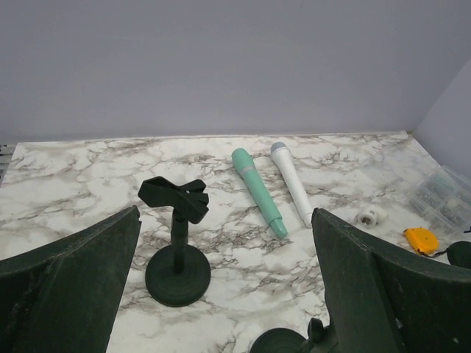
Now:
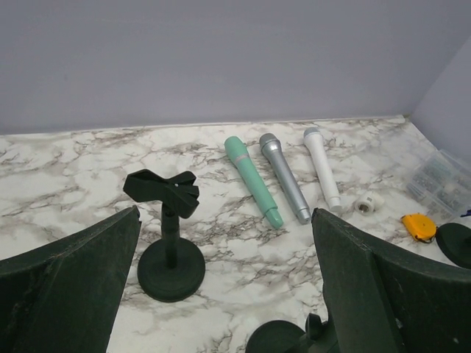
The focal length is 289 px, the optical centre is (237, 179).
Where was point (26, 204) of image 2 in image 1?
[40, 208]
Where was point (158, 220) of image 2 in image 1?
[166, 228]
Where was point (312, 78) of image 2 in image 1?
[317, 94]
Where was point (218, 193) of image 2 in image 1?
[224, 203]
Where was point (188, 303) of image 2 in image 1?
[193, 308]
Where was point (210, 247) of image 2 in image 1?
[215, 255]
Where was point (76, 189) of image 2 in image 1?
[89, 195]
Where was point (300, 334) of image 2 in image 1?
[302, 341]
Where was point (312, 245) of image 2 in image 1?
[315, 255]
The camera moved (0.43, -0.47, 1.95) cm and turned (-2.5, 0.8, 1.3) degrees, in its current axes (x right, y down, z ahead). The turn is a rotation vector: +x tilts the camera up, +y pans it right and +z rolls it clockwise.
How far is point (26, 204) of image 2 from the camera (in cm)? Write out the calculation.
In image 1: (40, 208)
Lens distortion: small
Corrected for the turn = (40, 208) rotated by (2.5, -0.8, -1.3) degrees = (35, 200)
Shift in x = 35 − 26 = 9 px, too small to triangulate
Depth by eye ≈ 51.3 cm
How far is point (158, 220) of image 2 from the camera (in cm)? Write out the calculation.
In image 1: (166, 228)
Lens distortion: small
Corrected for the turn = (166, 228) rotated by (2.5, -0.8, -1.3) degrees = (163, 217)
Shift in x = 163 − 158 = 5 px, too small to triangulate
Depth by eye ≈ 53.5 cm
